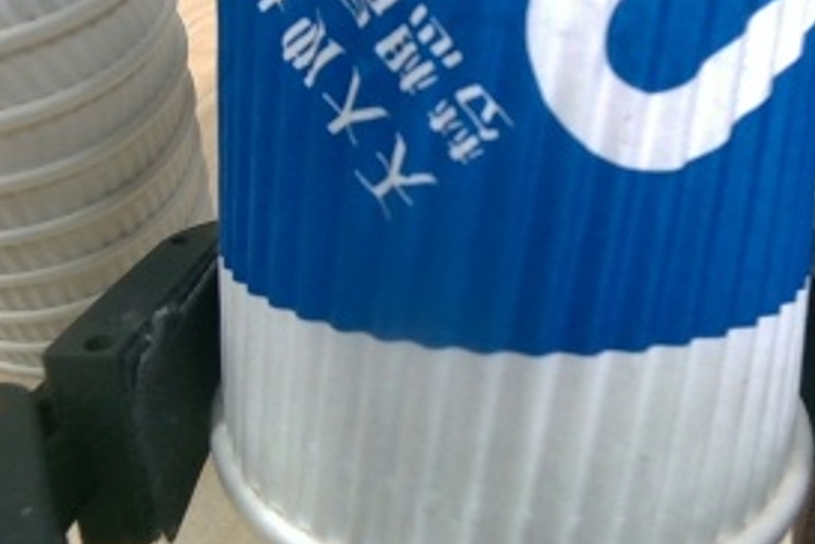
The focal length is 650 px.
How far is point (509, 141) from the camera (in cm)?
5.1
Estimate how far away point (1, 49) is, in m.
0.100
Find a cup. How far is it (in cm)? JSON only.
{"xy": [514, 198], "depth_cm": 5.2}
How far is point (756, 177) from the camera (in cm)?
5.5
